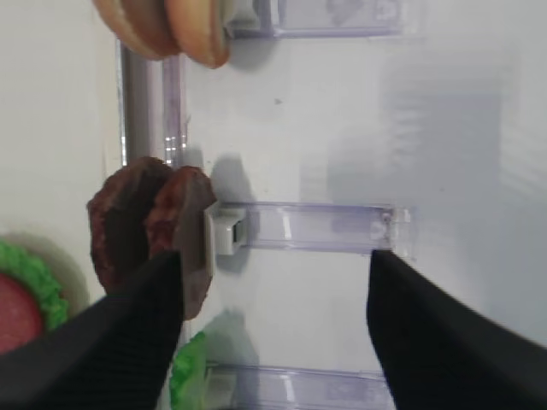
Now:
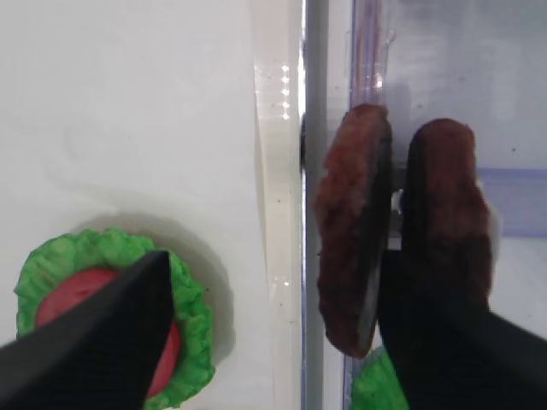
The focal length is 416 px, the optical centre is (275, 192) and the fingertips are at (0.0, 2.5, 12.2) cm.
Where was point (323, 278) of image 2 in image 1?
[92, 249]
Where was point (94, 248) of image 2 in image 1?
out of view
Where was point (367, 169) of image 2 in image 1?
[121, 188]
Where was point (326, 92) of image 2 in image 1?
[152, 151]
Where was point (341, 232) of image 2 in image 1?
[96, 220]
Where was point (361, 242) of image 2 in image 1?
[109, 226]
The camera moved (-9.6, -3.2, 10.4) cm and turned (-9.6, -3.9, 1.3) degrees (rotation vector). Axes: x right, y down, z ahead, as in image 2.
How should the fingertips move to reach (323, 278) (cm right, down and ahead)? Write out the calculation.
Same point in image 1: (92, 249)
Lens distortion: small
With the camera's turn undone = (92, 249) rotated by (9.6, 3.9, -1.3) degrees = (127, 182)
Shift in x = 127 - 323 = -196 px
Pixels from centre = 127 - 275 = -148 px
Depth = (focal length × move right - pixels from centre × move ahead) / shift = (416 × (-9.6) - (-148) × 10.4) / (-196) = (-3993.6 - (-1539.2)) / (-196) = -2454.4 / (-196) = 12.5 cm
Right of the camera = (x - centre x) × depth / focal length = (323 - 275) × 12.5 / 416 = 1.4 cm
Down from the camera = (y - centre y) × depth / focal length = (278 - 192) × 12.5 / 416 = 2.6 cm
From the fingertips = (right, down, depth) - fingertips = (1.4, 2.6, 12.5) - (0.0, 2.5, 12.2) = (1.4, 0.1, 0.3) cm
Between the fingers? yes
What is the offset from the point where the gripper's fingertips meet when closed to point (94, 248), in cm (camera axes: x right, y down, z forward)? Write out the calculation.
Same point in image 1: out of view, so can't triangulate
Depth ≈ 21.9 cm
Right of the camera = (x - centre x) × depth / focal length = (94 - 275) × 21.9 / 416 = -9.5 cm
Down from the camera = (y - centre y) × depth / focal length = (248 - 192) × 21.9 / 416 = 2.9 cm
From the fingertips = (right, down, depth) - fingertips = (-9.5, 2.9, 21.9) - (0.0, 2.5, 12.2) = (-9.5, 0.4, 9.7) cm
Between the fingers? no
